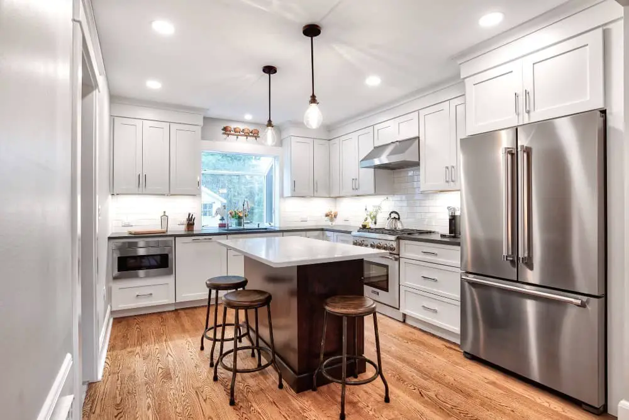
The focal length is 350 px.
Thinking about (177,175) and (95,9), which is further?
(177,175)

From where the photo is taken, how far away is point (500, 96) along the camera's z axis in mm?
2781

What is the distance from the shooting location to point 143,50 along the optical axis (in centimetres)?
299

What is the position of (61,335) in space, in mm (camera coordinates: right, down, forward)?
(-915, 455, 1274)

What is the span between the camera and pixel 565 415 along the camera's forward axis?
2.17 m

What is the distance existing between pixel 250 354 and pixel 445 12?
3.05 meters

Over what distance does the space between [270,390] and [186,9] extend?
8.72ft

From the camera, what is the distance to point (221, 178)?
217 inches

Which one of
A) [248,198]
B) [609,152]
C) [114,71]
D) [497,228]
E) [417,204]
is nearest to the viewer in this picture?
[609,152]

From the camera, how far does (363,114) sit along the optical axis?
16.4 feet

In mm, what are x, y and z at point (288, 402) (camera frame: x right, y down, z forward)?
(-170, 1249, 2295)

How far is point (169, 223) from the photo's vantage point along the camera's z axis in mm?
4934

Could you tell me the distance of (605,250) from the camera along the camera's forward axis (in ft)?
7.18

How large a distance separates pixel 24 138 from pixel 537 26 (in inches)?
120

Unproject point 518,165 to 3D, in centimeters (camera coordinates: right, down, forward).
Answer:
(148, -32, 256)

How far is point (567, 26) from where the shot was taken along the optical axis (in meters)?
2.36

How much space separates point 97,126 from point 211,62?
114 centimetres

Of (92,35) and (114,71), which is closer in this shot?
(92,35)

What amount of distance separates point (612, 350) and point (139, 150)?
492cm

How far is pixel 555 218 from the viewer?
2359 millimetres

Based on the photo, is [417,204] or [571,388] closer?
[571,388]

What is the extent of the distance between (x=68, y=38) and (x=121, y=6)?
1.02 meters

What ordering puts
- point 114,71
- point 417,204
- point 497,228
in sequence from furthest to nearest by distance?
point 417,204, point 114,71, point 497,228
